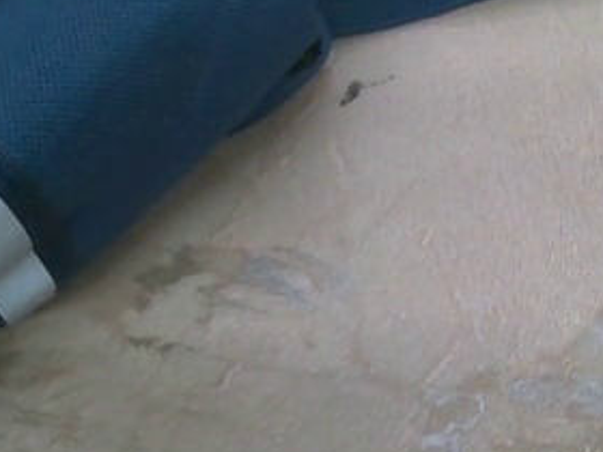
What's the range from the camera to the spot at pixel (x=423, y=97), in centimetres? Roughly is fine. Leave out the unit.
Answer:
21
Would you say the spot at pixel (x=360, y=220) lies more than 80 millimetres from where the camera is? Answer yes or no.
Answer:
yes
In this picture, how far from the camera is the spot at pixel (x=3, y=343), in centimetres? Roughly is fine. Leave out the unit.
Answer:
18
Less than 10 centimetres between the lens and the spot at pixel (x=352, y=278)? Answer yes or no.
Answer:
no
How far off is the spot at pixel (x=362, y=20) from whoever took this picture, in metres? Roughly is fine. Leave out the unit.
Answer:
0.23
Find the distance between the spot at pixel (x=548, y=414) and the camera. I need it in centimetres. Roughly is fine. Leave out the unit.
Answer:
15
